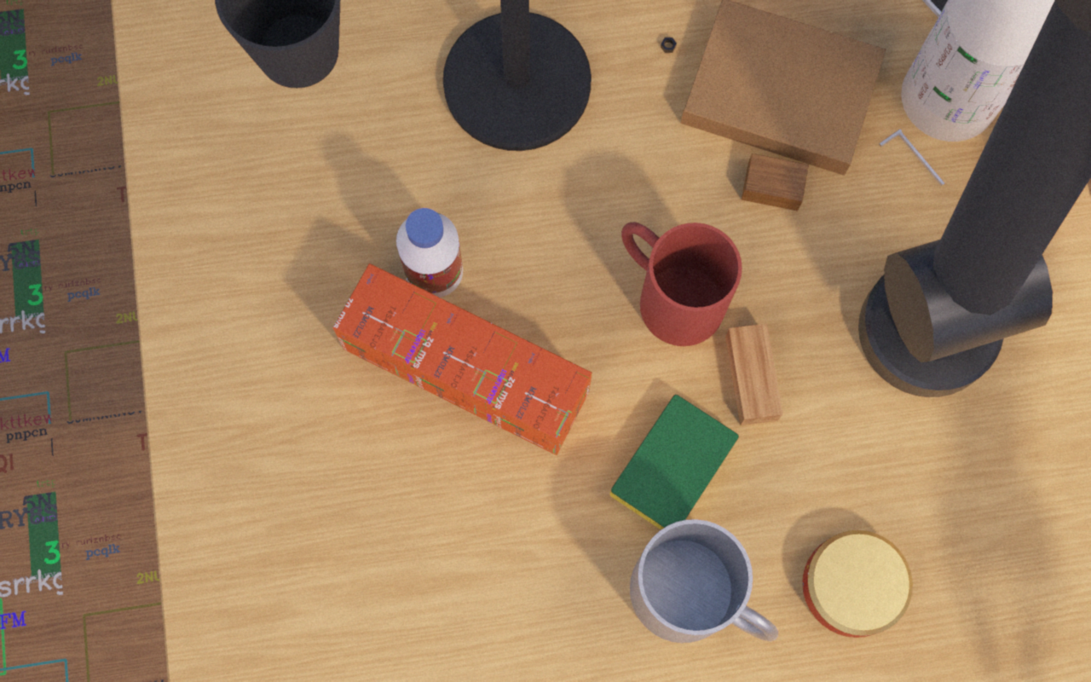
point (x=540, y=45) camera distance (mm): 1319
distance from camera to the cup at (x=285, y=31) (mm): 1049
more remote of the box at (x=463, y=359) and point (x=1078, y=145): box at (x=463, y=359)
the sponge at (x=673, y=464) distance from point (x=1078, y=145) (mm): 455
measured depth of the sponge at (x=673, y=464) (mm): 1209
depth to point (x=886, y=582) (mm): 1175
